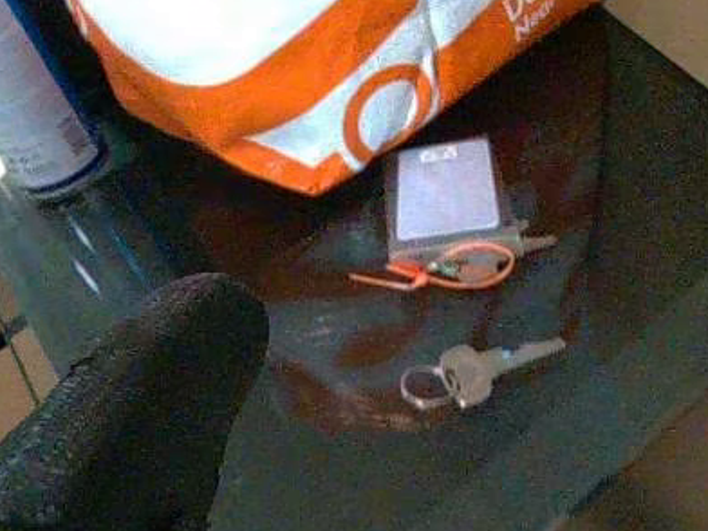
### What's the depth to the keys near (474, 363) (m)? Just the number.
0.329

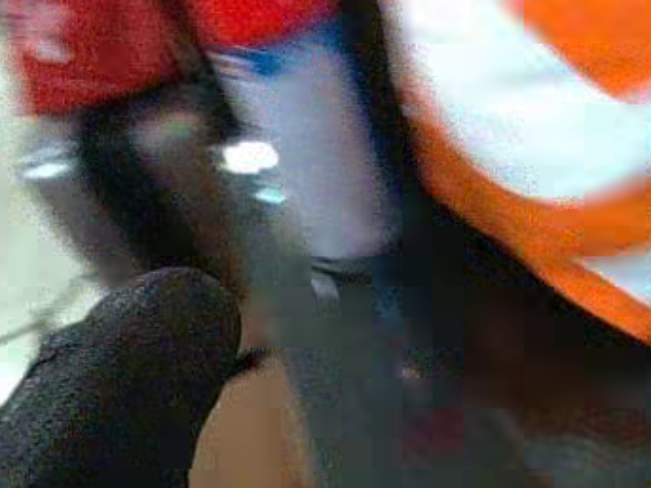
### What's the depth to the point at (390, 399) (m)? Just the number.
0.385

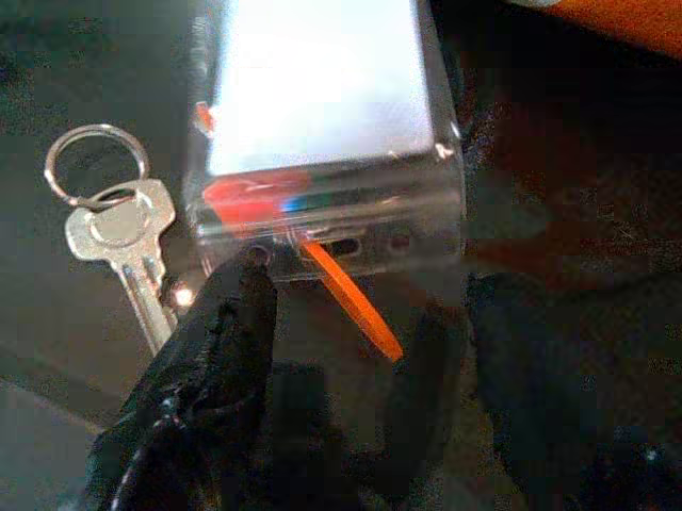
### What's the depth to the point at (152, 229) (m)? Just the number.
0.120

